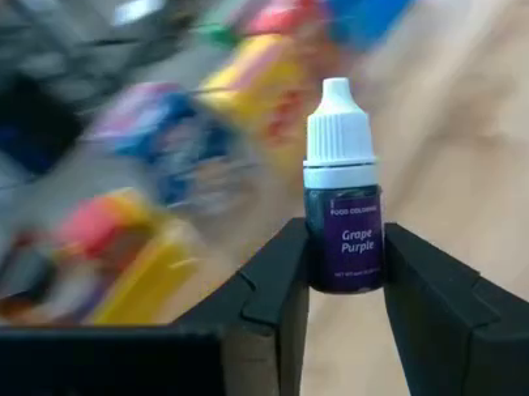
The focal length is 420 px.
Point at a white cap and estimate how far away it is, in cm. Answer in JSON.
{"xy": [338, 162], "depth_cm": 9.3}
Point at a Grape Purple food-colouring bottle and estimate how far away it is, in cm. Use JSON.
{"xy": [345, 225], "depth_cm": 9.2}
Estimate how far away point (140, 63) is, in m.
3.024
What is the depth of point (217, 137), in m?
0.373
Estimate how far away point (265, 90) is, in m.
0.327
